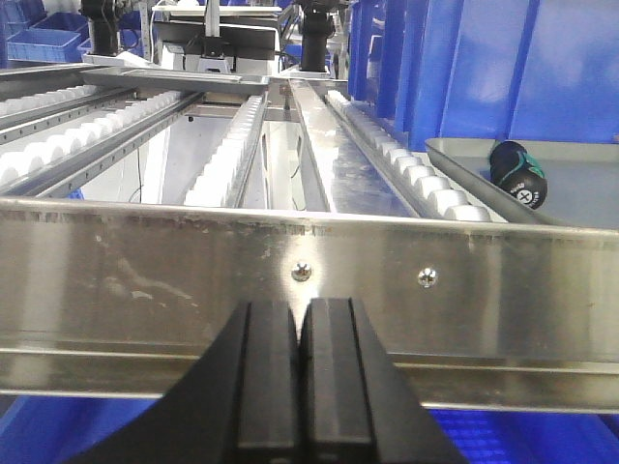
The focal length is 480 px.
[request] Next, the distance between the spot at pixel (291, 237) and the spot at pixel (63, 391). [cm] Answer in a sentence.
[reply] It comes to 12.2 cm.
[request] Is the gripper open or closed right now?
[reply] The gripper looks closed, with its two dark fingers together.
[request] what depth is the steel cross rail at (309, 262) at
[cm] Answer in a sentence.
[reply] It's roughly 20.8 cm from the lens.
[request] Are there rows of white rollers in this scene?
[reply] Yes, there are.
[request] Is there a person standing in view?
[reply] No, nobody is visible.
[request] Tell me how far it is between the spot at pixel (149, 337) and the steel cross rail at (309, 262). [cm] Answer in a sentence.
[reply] It comes to 7.5 cm.
